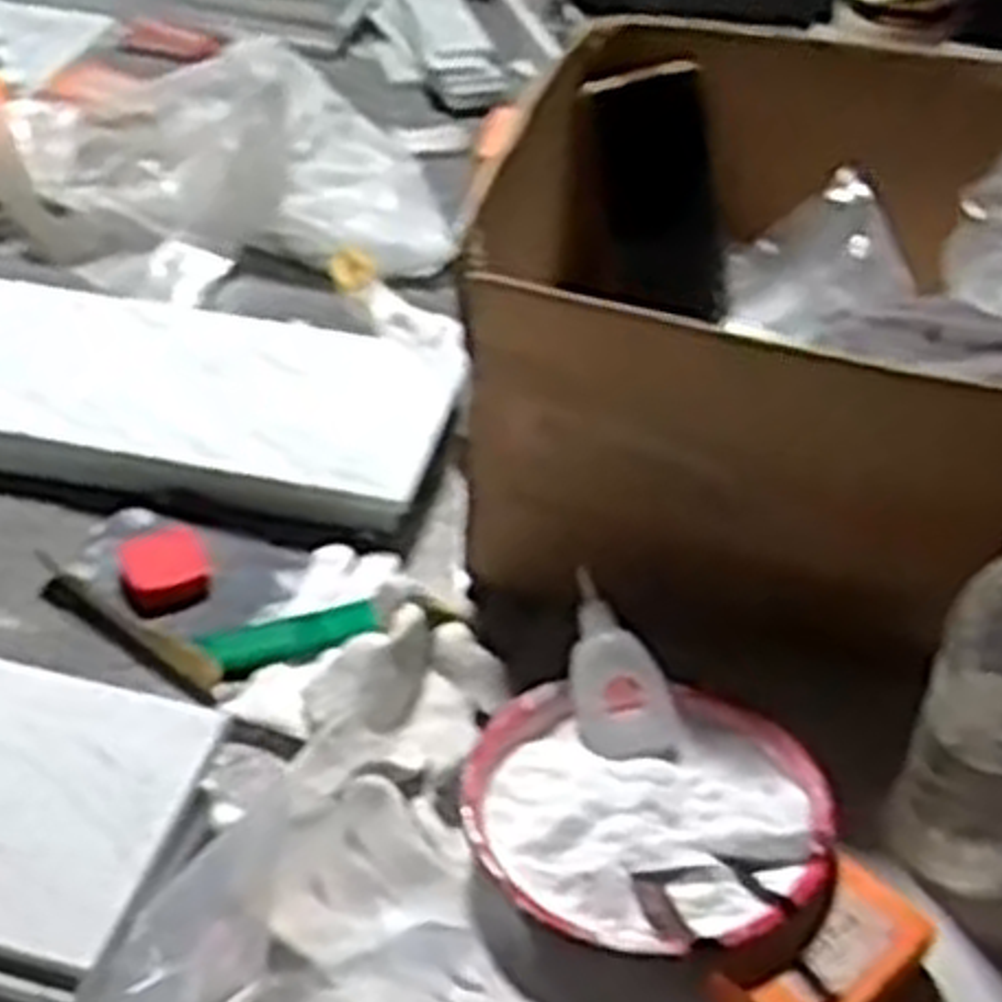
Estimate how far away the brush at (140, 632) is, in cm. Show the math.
Edge pixels: (46, 574), (220, 690)
Actual size across the view: about 11.8 cm
Size in pixels = sqrt((220 - 46)^2 + (690 - 574)^2) = 209 px
Focal length: about 1570 px
Distance = focal length * actual size / size in pixels = 1570 * 11.8 / 209 = 88.6 cm
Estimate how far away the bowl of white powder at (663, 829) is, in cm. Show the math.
Edge pixels: (460, 819), (836, 819)
Actual size across the view: about 17.7 cm
Size in pixels = 836 - 460 = 376 px
Distance = focal length * actual size / size in pixels = 1570 * 17.7 / 376 = 73.9 cm
